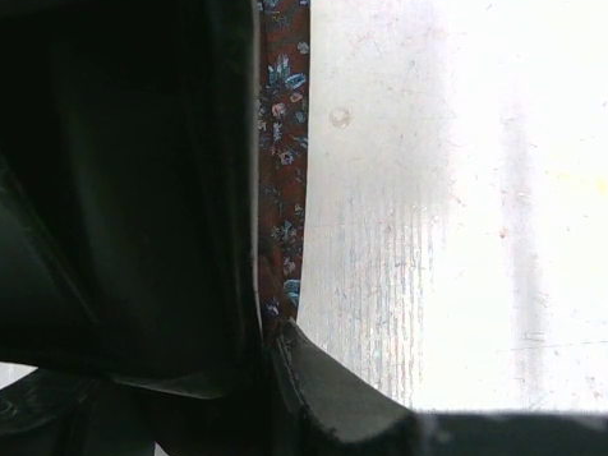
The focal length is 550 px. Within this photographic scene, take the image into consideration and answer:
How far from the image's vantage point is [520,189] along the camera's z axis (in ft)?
0.553

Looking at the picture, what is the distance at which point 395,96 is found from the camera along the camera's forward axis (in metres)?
0.167

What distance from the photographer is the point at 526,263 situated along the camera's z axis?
167 millimetres

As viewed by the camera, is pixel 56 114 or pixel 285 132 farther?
pixel 285 132

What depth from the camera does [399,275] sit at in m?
0.164

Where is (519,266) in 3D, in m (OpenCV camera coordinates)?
(0.061, 0.011, 0.167)

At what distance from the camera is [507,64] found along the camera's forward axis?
0.559ft

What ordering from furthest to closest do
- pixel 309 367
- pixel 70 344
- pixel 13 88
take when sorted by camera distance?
pixel 309 367 → pixel 70 344 → pixel 13 88

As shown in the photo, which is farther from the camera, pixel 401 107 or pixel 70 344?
pixel 401 107

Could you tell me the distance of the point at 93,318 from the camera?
0.071 meters

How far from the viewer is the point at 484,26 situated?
170 mm

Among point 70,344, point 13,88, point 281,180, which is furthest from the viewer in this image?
point 281,180

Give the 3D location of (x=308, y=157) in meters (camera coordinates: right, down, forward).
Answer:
(0.001, -0.020, 0.164)

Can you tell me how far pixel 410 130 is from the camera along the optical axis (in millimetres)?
167

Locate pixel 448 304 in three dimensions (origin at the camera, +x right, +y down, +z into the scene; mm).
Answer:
(41, 22, 165)

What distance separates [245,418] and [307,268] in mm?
53

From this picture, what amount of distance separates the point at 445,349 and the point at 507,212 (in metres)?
0.043

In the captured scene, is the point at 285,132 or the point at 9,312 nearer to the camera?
the point at 9,312

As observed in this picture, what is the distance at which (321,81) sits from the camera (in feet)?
0.543

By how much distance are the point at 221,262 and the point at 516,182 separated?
0.122 m

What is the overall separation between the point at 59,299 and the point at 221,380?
38 mm

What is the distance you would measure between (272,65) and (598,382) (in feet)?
0.425

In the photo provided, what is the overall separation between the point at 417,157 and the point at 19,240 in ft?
0.419
